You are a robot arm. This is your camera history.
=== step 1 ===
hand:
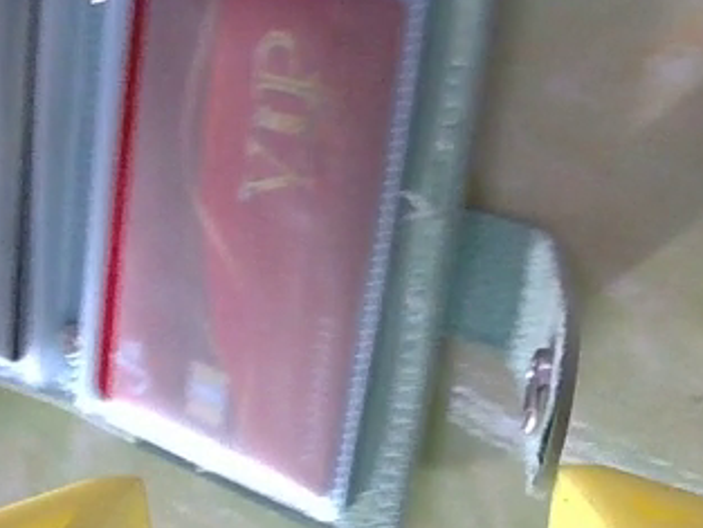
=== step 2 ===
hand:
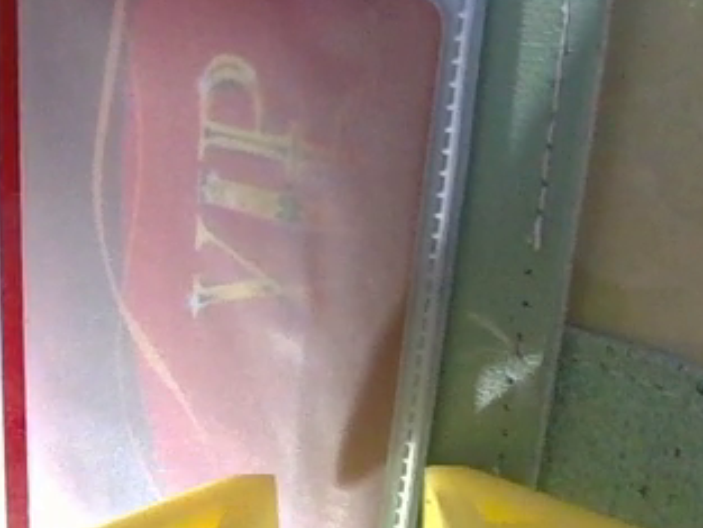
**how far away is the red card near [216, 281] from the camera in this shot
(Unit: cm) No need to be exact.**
10 cm

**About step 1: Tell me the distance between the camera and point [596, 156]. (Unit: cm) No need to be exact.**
13 cm

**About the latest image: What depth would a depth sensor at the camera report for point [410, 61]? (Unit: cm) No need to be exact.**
8 cm

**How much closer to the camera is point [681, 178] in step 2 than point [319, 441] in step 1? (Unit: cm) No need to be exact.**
7 cm

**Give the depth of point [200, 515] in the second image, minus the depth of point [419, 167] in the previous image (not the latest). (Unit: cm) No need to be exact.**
-5 cm

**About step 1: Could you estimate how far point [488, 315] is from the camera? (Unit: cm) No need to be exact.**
14 cm

